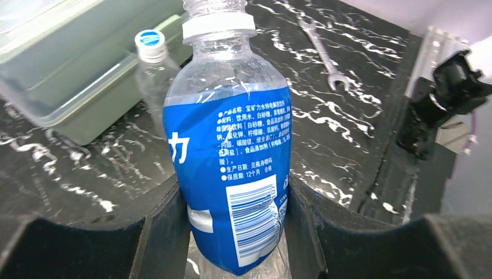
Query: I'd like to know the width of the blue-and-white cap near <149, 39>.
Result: about 3.1 cm
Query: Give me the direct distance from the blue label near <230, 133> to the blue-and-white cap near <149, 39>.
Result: about 23.6 cm
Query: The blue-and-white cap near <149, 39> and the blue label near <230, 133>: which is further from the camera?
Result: the blue-and-white cap
